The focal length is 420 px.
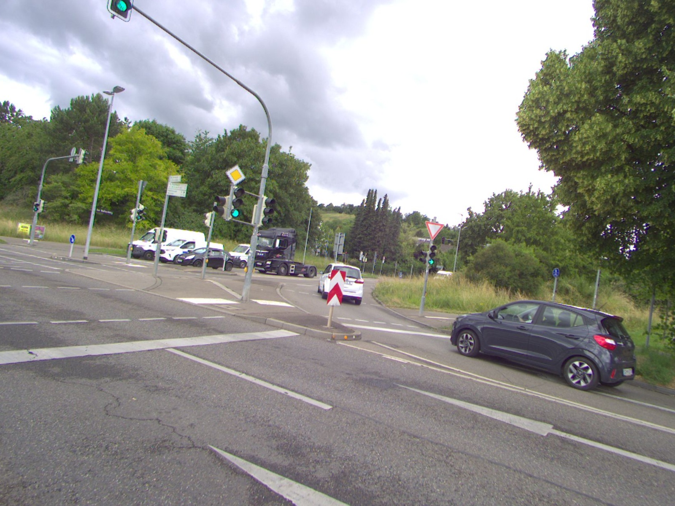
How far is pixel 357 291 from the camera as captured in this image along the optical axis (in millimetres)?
18119

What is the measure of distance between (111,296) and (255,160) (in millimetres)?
50031

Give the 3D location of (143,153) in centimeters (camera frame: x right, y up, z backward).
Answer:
(-2244, 1110, -5025)

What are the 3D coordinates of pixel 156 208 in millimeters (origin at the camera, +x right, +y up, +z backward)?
(-20644, 4866, -49224)

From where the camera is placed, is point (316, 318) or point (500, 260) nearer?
point (316, 318)

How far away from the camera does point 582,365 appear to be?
7.17m

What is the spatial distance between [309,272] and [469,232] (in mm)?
18157

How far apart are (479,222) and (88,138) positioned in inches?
1860

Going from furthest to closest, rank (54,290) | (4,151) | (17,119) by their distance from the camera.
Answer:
(17,119) > (4,151) > (54,290)

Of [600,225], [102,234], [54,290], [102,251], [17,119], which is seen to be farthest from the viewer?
[17,119]

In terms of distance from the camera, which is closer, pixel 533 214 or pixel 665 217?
pixel 665 217

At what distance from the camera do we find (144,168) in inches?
1877

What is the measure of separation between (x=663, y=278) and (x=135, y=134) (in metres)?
52.8

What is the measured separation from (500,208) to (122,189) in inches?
1629

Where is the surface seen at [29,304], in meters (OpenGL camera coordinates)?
(-5.63, -0.92, -7.97)

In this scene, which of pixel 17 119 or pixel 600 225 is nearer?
pixel 600 225

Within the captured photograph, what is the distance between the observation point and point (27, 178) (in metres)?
53.0

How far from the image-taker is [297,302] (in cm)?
1502

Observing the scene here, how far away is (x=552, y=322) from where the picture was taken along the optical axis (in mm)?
8001

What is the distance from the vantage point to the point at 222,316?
9613mm

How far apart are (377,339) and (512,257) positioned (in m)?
19.8

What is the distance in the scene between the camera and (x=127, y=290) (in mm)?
12059

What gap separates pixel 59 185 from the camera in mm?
45001
